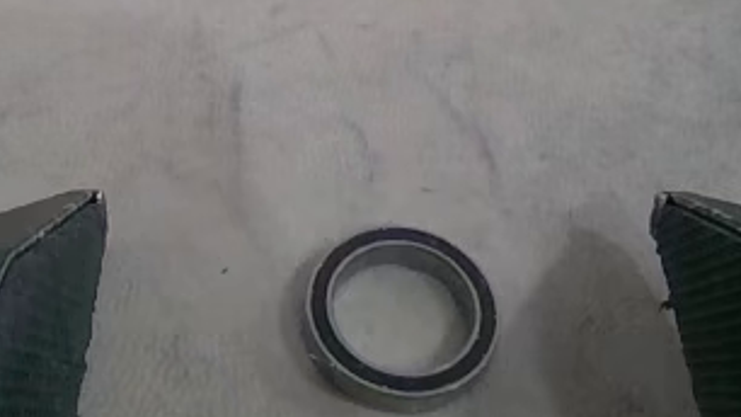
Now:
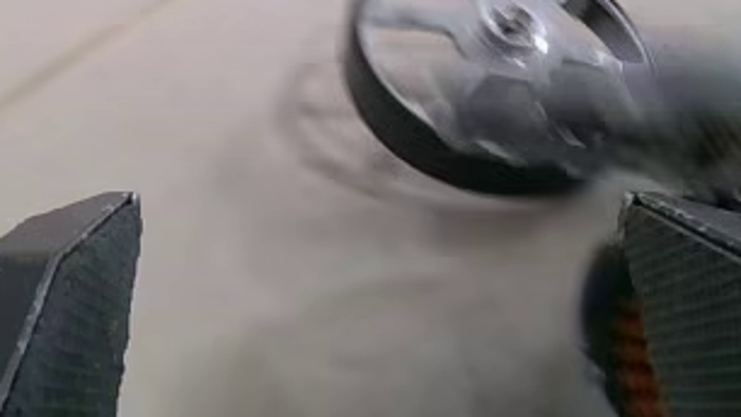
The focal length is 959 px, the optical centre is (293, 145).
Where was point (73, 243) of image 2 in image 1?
on the gripper
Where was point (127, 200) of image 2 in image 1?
on the gripper
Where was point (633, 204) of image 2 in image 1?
on the gripper
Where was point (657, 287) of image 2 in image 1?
on the gripper
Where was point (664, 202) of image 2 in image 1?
on the gripper
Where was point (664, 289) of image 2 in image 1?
on the gripper
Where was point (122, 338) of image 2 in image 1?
on the gripper
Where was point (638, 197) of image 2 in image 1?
on the gripper
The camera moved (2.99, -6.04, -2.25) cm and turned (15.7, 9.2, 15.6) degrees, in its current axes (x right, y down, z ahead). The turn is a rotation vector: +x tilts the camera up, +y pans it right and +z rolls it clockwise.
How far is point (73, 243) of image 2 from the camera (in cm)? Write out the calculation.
Same point in image 1: it moves with the camera, so can't triangulate
Estimated depth ≈ 8.2 cm
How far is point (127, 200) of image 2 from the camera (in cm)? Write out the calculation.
Same point in image 1: it moves with the camera, so can't triangulate
Estimated depth ≈ 10.2 cm
